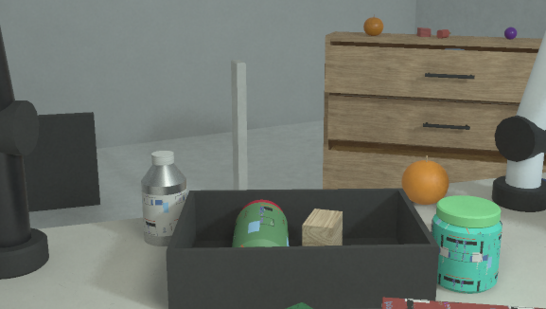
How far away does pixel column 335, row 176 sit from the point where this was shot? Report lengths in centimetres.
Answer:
199.7 centimetres
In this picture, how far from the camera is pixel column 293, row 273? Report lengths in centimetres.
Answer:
69.0 centimetres
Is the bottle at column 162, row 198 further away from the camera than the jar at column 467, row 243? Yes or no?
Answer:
yes
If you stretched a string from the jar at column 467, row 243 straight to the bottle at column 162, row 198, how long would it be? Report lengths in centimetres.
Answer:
40.7 centimetres
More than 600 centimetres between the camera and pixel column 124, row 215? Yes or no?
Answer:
no
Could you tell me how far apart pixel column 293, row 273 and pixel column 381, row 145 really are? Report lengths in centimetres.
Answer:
159.4 centimetres
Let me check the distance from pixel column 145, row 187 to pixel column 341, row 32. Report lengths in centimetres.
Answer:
140.9 centimetres
